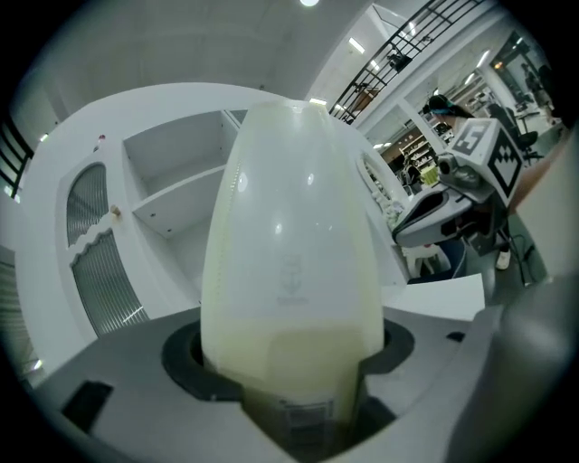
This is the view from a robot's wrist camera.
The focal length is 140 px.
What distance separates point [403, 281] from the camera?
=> 55.0 cm
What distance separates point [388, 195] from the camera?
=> 126.9 cm
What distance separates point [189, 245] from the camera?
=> 44.3 cm
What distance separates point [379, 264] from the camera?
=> 61.8 cm
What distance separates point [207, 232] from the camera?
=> 48.8 cm
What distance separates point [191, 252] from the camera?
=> 43.9 cm
